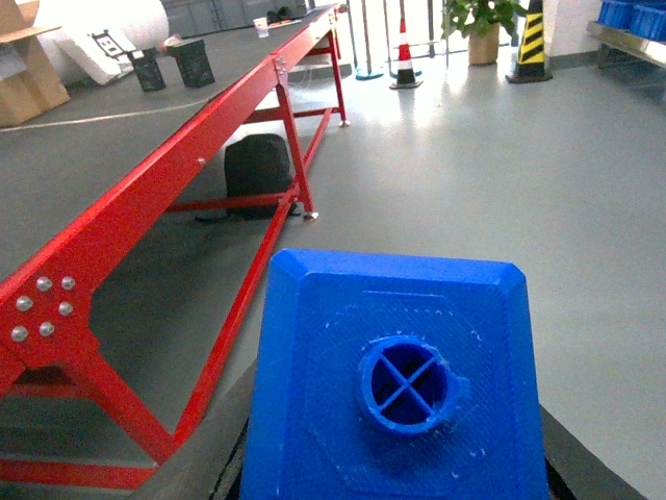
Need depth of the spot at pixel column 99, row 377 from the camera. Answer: roughly 66.7 cm
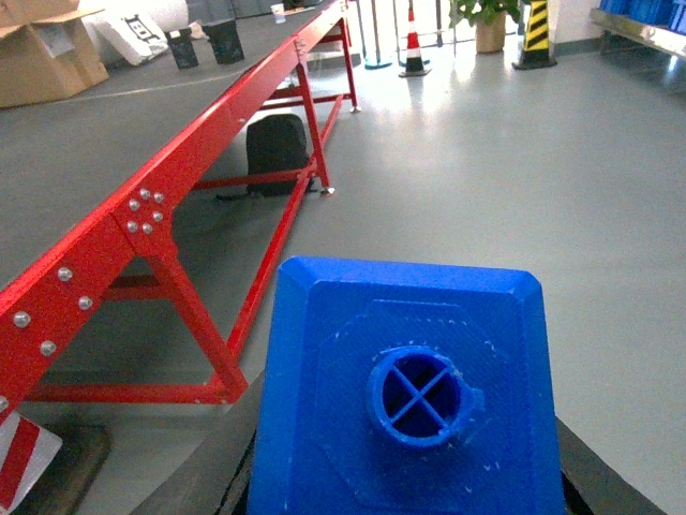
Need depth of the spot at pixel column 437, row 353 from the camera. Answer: roughly 6.4 cm
